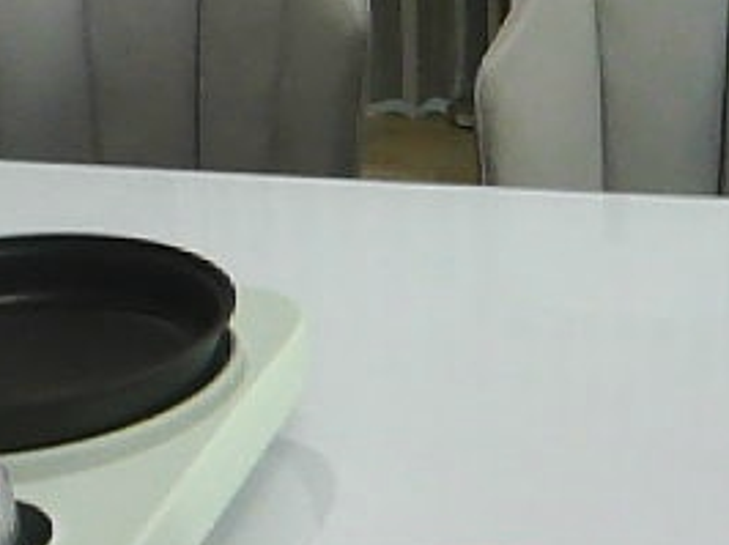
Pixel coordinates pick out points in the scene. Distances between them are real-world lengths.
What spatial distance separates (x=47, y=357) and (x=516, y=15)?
0.820 m

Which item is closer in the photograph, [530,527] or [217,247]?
[530,527]

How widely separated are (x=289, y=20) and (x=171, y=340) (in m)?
1.093

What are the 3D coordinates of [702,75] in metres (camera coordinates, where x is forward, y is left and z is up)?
(1.302, -0.330, 0.194)

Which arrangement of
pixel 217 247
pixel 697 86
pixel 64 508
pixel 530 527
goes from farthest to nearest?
1. pixel 697 86
2. pixel 217 247
3. pixel 530 527
4. pixel 64 508

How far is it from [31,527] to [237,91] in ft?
4.237

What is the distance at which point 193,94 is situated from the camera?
169.8 cm

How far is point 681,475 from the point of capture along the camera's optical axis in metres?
0.551

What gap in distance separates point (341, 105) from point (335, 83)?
24 millimetres

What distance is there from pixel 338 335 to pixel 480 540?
0.215 m

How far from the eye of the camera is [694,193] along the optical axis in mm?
1313

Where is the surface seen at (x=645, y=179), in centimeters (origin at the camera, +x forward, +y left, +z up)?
(130.6, -27.4, 9.2)

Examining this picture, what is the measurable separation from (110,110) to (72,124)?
0.049 m

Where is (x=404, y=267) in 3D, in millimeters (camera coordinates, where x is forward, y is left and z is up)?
(797, -23, 3)

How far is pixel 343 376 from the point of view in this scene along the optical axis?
0.656m

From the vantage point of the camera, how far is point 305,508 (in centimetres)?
53.8

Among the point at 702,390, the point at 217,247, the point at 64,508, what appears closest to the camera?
the point at 64,508

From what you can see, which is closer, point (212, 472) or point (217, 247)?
point (212, 472)

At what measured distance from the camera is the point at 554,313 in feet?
2.379

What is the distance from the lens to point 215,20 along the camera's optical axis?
1.666m

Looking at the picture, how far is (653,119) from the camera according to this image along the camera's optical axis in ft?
4.268

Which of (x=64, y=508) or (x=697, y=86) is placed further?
(x=697, y=86)

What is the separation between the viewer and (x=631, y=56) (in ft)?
4.249
